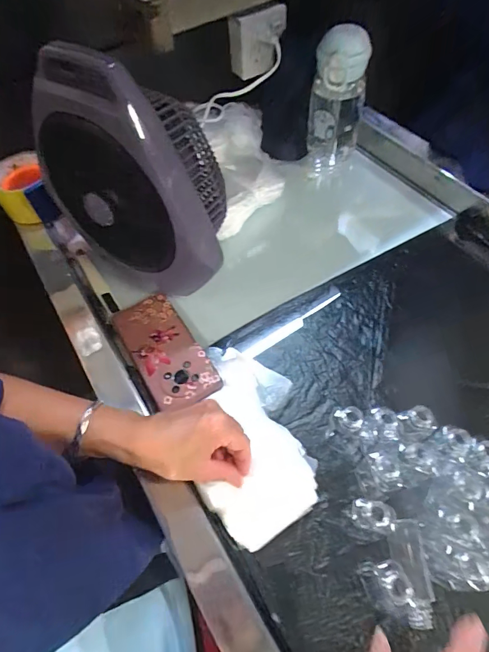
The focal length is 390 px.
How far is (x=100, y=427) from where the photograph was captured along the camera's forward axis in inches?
13.21

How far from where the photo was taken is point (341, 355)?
48.0cm

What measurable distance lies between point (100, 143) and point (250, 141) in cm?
33.6

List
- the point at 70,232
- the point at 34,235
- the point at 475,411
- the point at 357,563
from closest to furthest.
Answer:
the point at 357,563
the point at 475,411
the point at 34,235
the point at 70,232

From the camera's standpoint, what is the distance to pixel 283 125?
0.66 metres

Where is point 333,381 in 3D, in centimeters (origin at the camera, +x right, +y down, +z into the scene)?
(10.5, 6.6, 46.3)

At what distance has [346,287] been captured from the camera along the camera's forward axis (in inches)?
20.94

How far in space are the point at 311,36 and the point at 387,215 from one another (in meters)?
0.31

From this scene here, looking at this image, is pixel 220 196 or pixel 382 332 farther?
pixel 382 332

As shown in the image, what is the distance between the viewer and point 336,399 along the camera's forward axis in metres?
0.45

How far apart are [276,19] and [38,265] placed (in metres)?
0.51

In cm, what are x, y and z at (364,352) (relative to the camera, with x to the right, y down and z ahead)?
(14.7, 3.3, 48.2)

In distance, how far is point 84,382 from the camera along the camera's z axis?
1.434 ft

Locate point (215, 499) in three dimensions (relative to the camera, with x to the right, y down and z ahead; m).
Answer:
(-0.028, 0.166, 0.377)

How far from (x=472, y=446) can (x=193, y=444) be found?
9.64 inches

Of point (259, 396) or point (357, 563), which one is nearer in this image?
point (357, 563)

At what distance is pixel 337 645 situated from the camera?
335 mm

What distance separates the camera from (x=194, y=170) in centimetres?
42.0

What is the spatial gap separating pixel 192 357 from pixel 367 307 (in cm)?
23.4

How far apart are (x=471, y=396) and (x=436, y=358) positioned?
5.4 centimetres

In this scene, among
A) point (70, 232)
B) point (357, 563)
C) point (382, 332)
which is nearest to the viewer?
point (357, 563)

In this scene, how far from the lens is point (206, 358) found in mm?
464

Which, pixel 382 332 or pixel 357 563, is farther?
pixel 382 332
